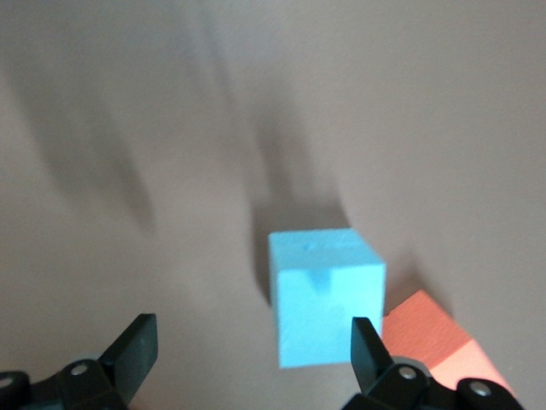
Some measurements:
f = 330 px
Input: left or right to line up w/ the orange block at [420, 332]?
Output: right
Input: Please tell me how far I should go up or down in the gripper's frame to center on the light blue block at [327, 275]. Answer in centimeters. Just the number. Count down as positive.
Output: -2.6
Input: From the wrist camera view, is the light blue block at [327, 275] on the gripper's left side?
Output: nope
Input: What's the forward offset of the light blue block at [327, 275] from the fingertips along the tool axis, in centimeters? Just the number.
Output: 1.3
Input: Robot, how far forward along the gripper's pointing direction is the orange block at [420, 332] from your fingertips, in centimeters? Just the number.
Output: 5.7
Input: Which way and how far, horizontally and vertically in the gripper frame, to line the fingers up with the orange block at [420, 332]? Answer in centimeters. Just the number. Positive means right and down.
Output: [10.8, 2.7]
